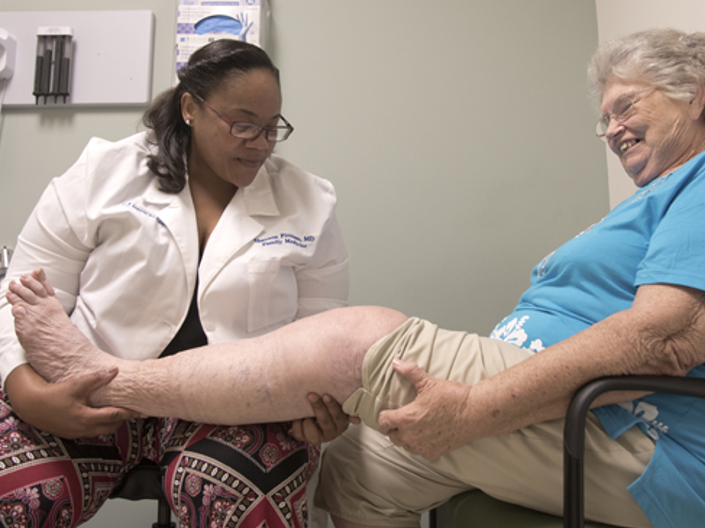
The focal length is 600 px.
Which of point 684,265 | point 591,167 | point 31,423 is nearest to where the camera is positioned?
point 684,265

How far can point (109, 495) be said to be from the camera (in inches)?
45.4

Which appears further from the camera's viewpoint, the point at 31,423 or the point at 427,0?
the point at 427,0

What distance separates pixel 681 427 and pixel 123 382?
0.92 m

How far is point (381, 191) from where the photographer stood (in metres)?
2.00

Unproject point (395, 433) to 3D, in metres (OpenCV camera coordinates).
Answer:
(0.07, 0.27, 0.94)

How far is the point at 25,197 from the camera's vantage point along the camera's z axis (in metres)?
2.03

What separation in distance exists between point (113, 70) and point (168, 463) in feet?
4.82

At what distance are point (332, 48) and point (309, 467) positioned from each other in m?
1.43

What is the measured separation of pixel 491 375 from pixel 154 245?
29.9 inches

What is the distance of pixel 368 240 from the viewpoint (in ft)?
6.54

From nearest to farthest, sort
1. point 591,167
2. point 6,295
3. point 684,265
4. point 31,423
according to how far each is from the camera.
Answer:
point 684,265 < point 31,423 < point 6,295 < point 591,167

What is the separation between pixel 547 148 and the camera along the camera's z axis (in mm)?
1988

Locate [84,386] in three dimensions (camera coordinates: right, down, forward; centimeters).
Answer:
(-46, 21, 105)

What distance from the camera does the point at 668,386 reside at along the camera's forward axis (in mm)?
818

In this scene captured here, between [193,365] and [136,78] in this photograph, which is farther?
[136,78]

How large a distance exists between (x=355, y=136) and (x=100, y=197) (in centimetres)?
95

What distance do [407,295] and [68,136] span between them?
4.14ft

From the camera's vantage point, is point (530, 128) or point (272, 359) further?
point (530, 128)

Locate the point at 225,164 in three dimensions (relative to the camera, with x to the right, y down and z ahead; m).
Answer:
(-0.29, -0.23, 1.39)

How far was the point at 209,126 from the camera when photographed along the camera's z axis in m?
1.36

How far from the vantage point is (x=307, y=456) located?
110 cm

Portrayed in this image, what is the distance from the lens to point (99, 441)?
3.72ft
